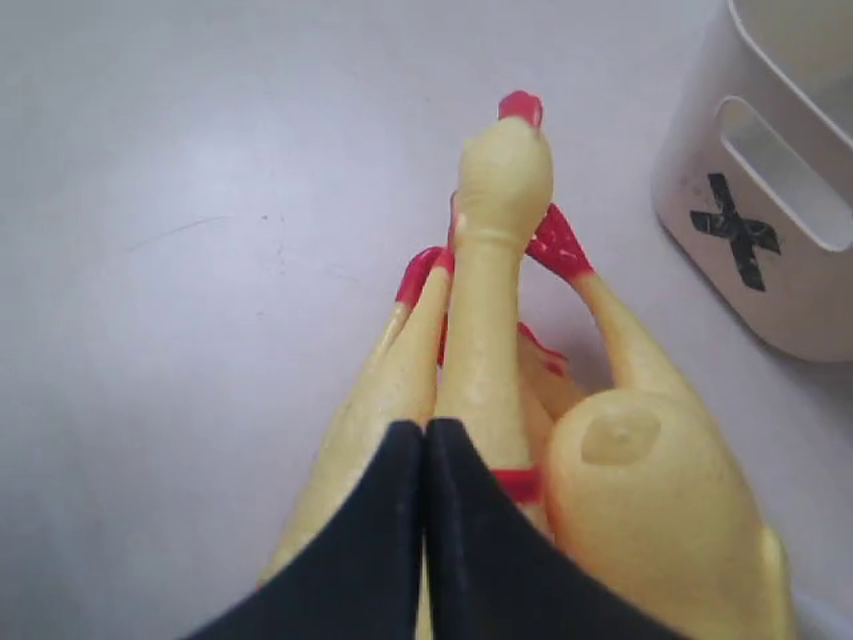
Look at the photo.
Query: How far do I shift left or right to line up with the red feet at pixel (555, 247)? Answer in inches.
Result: right: 2.6 inches
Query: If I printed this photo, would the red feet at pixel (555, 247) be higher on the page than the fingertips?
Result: yes
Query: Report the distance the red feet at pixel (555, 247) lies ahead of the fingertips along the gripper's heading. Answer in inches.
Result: 7.9 inches
